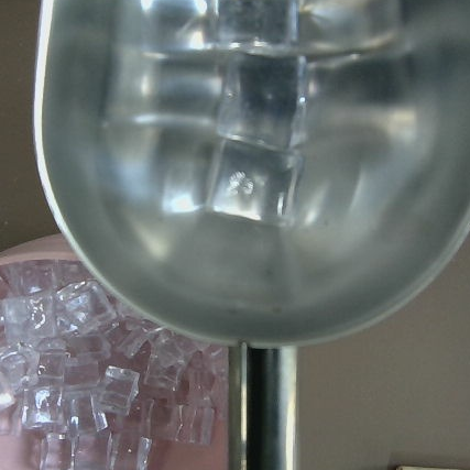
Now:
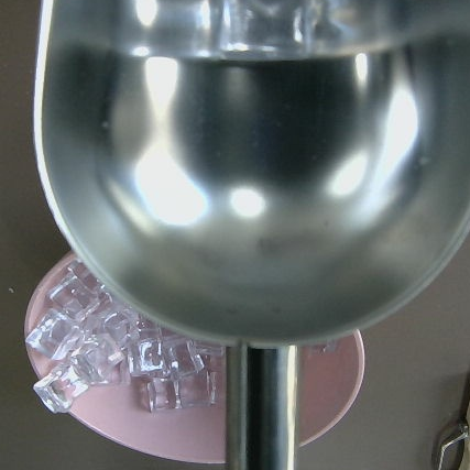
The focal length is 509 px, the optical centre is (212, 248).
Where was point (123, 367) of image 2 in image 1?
[16, 416]
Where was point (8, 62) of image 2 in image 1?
out of view
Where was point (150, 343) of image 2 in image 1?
[49, 392]
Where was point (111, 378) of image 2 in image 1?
[0, 426]
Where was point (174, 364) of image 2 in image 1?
[74, 420]
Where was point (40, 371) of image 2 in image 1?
out of view
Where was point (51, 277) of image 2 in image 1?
out of view
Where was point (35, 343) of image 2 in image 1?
out of view
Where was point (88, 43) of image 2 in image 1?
moved
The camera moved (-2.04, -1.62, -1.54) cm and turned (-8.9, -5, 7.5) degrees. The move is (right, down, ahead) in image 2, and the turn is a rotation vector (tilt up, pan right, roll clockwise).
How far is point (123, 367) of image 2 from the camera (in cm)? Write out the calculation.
Match in image 1: (16, 416)
Lens distortion: small
Without the rotation = (16, 416) rotated by (8.9, 5, -7.5) degrees = (89, 348)
Shift in x = 89 - 123 = -34 px
Pixels from centre = 89 - 212 = -123 px
Depth = (focal length × move right - pixels from centre × move ahead) / shift = (509 × (-2.04) - (-123) × (-1.54)) / (-34) = (-1038.36 - 189.42) / (-34) = -1227.78 / (-34) = 36.1 cm
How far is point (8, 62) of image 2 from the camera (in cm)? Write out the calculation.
Match in image 1: out of view, so can't triangulate
Depth by eye ≈ 30.1 cm
